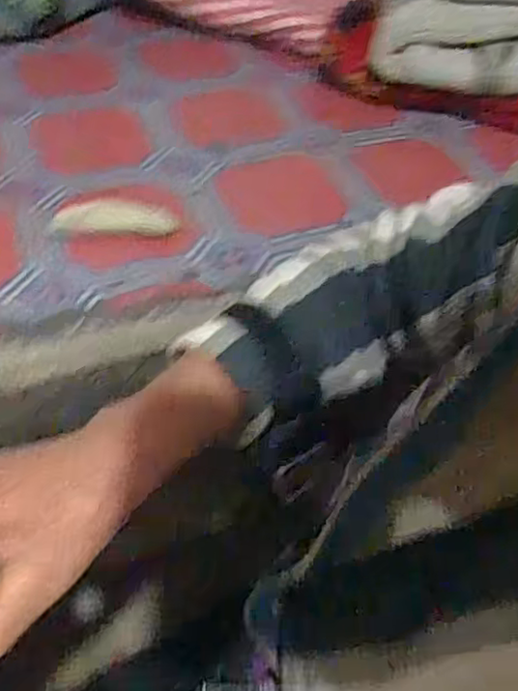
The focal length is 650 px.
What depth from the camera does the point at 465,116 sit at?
0.801 metres

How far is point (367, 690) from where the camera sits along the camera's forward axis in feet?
0.859

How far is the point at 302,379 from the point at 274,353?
0.081 feet

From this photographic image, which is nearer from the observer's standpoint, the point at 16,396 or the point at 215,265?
the point at 16,396

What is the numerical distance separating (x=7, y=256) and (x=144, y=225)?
0.451ft

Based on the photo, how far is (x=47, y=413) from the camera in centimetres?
52.9

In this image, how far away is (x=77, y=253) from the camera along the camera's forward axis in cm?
59.9

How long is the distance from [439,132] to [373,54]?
0.128 meters

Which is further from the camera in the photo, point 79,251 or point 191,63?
point 191,63

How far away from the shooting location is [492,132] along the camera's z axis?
812 millimetres

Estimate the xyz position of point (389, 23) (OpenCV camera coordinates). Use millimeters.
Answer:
(160, -393, 763)

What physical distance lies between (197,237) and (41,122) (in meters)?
0.336

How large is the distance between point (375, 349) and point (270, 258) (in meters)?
0.242

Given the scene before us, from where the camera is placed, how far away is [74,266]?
1.920 ft

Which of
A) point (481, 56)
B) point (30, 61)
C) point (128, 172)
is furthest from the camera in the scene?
point (30, 61)

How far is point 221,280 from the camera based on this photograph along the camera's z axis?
1.910 feet

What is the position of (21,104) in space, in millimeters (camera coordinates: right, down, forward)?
(-295, -299, 792)

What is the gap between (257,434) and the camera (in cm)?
36.9

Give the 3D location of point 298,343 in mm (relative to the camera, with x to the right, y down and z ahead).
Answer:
(22, -2, 373)

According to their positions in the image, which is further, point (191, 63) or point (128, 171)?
point (191, 63)

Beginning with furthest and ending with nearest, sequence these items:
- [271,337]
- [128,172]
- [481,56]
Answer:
[481,56]
[128,172]
[271,337]

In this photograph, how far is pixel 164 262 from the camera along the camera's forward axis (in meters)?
0.585

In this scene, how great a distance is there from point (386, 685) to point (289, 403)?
0.160m
